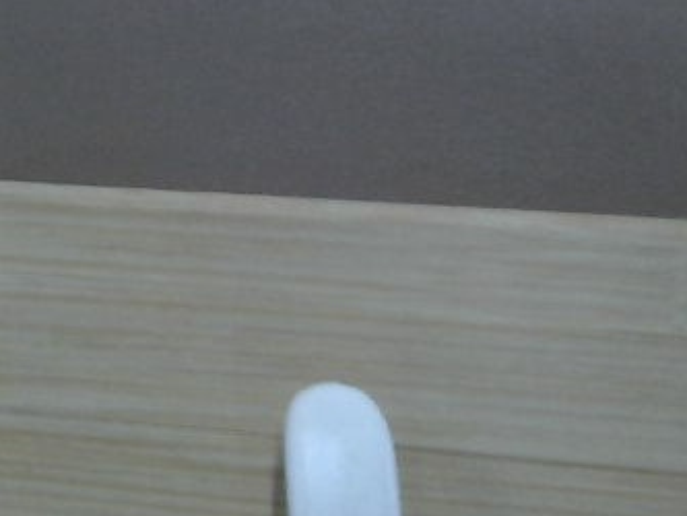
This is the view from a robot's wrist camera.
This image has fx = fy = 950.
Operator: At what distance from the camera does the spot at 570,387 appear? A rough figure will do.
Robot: Close to 16 centimeters.
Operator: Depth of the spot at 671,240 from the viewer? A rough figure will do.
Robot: The camera is 16 centimeters from the spot at 671,240.
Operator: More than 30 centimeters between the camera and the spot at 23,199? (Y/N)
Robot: N.
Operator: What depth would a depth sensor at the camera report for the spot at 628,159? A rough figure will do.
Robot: Roughly 18 centimeters from the viewpoint.
